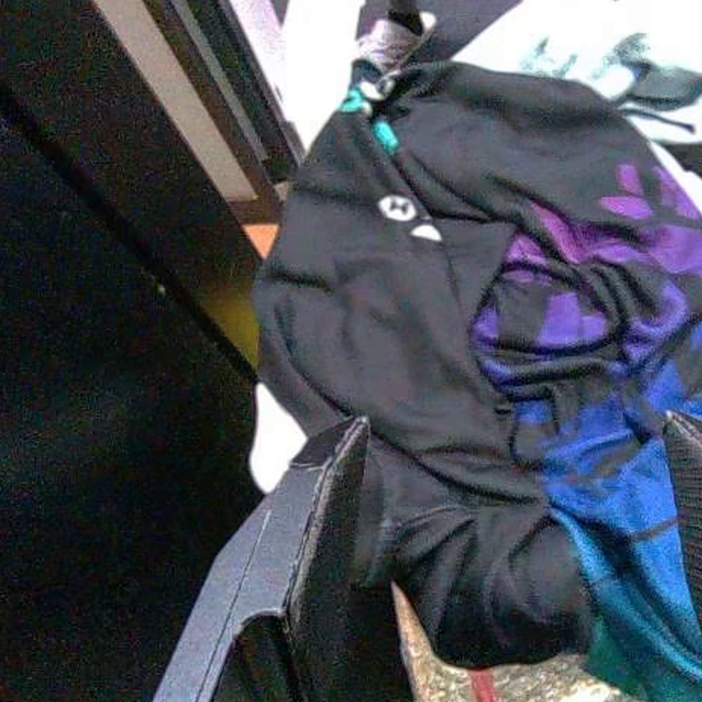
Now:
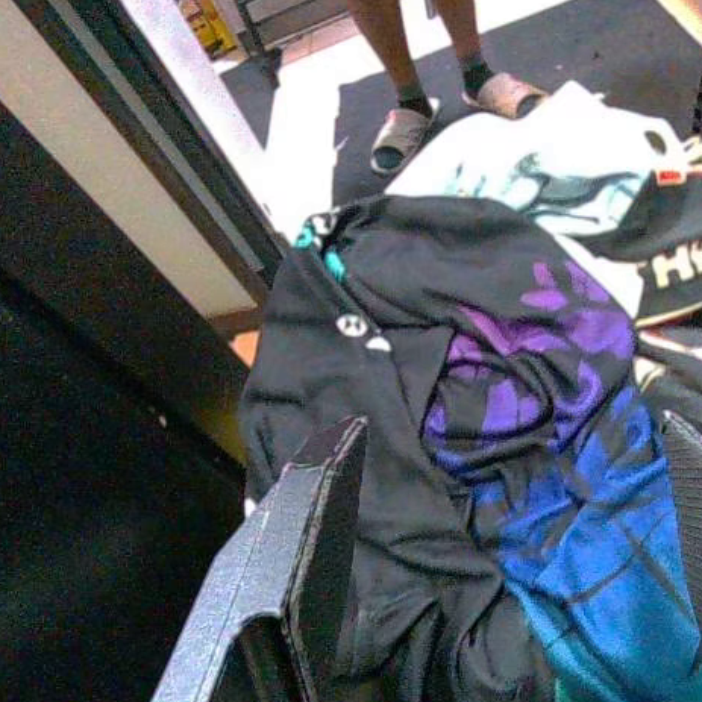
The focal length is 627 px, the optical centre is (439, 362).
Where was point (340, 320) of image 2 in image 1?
[384, 200]
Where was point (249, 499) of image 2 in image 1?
[262, 384]
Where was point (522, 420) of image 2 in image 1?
[583, 338]
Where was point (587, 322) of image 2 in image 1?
[672, 239]
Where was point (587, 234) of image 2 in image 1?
[678, 142]
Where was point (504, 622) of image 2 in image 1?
[548, 552]
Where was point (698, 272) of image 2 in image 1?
out of view
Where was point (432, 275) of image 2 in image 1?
[500, 162]
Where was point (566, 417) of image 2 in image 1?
[641, 338]
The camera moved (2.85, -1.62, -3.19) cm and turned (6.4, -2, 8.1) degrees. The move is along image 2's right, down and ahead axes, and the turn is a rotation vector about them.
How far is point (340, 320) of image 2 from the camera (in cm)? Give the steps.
In image 1: (384, 200)
Lens distortion: small
Without the rotation = (384, 200) rotated by (-6.4, 2, -8.1) degrees = (390, 281)
Shift in x = 390 - 340 = 50 px
Pixels from centre = 390 - 439 = -49 px
Depth = (focal length * move right - pixels from centre * move ahead) / shift = (627 * 2.85 - (-49) * (-3.19)) / 50 = (1786.95 - 156.31) / 50 = 1630.64 / 50 = 32.6 cm
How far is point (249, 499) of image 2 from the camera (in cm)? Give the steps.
In image 1: (262, 384)
Lens distortion: small
Without the rotation = (262, 384) rotated by (-6.4, 2, -8.1) degrees = (293, 477)
Shift in x = 293 - 249 = 44 px
Pixels from centre = 293 - 439 = -146 px
Depth = (focal length * move right - pixels from centre * move ahead) / shift = (627 * 2.85 - (-146) * (-3.19)) / 44 = (1786.95 - 465.74) / 44 = 1321.21 / 44 = 30.0 cm
